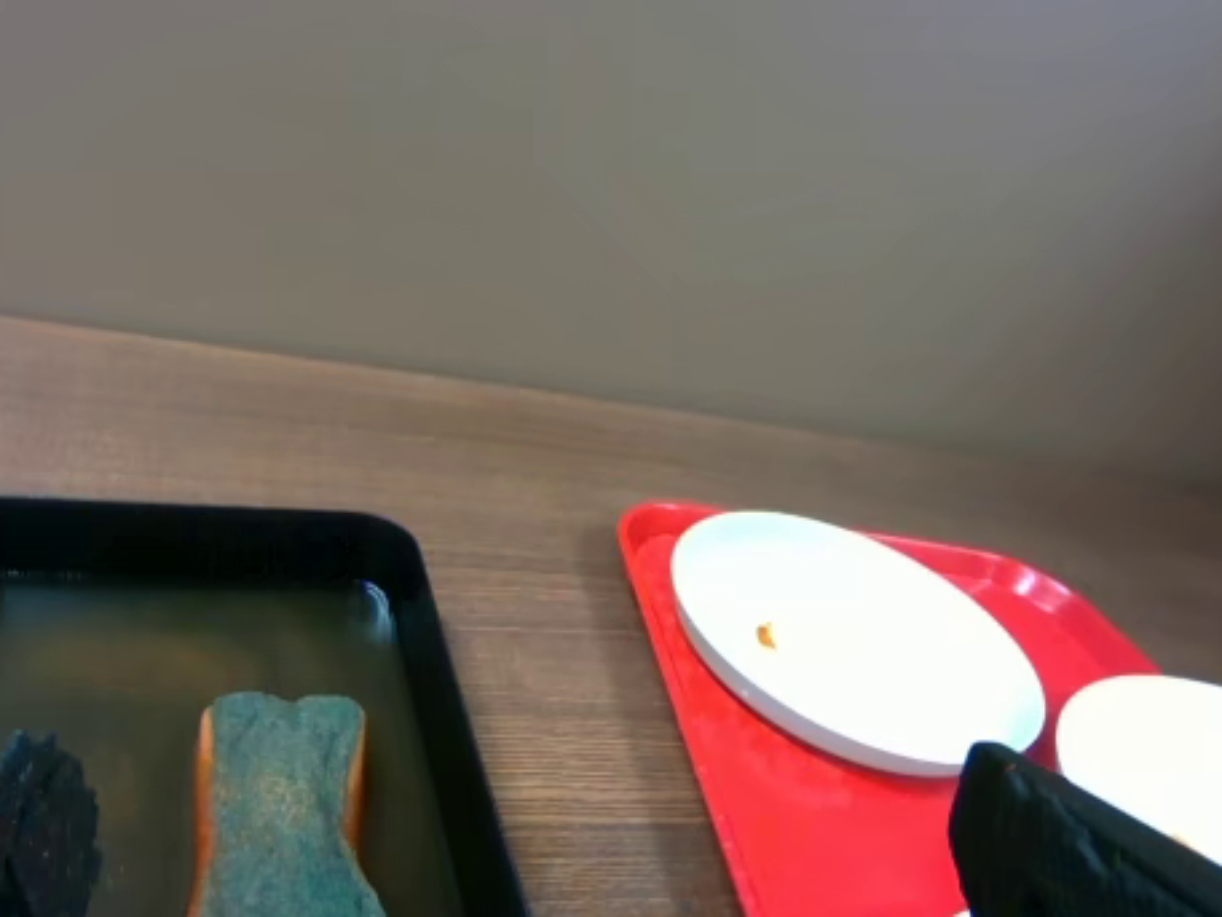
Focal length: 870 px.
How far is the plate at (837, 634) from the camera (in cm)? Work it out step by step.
Actual span ≈ 18.8 cm
Edge pixels: (673, 551), (1029, 743)
Span in the image = √((1029 - 673)² + (743 - 551)²) = 404 px
Distance = focal length · actual span / span in the image = 870 · 18.8 / 404 = 40.5 cm
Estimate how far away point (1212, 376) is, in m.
0.683
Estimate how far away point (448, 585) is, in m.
0.387
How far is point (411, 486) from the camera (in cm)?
44.5
